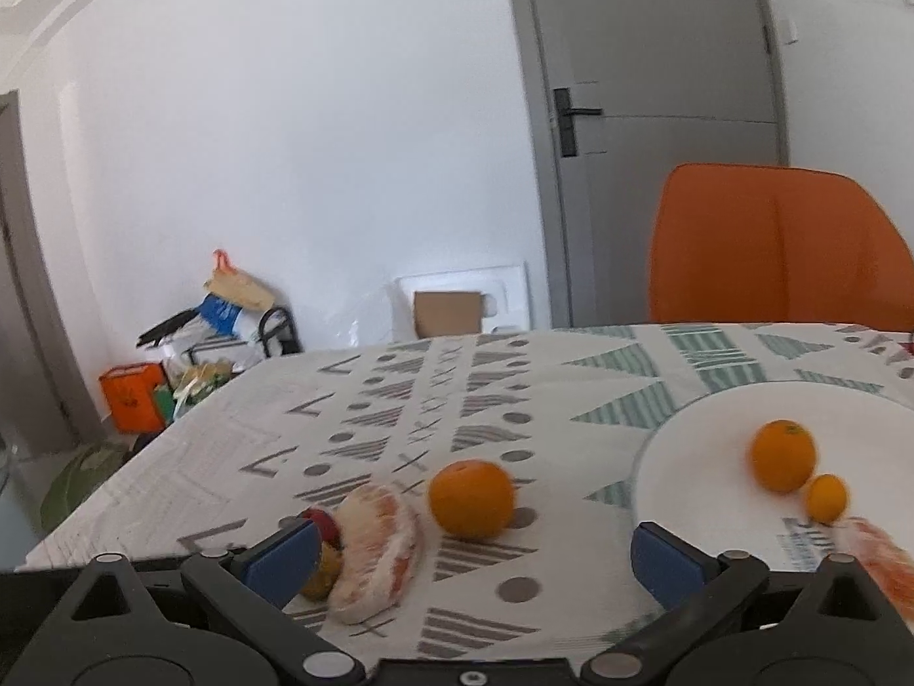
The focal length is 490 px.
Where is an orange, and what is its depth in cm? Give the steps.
Position in the image: (472, 493)
Edges: (429, 499), (514, 499)
Size in the image = 514 - 429 = 85 px
Real size: about 4.1 cm
Depth = focal length * real size / size in the image = 490 * 4.1 / 85 = 23.6 cm
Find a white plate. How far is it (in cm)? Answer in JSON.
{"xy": [861, 433], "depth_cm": 20.9}
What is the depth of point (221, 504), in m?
0.283
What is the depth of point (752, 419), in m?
0.237
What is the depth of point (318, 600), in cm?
21.0
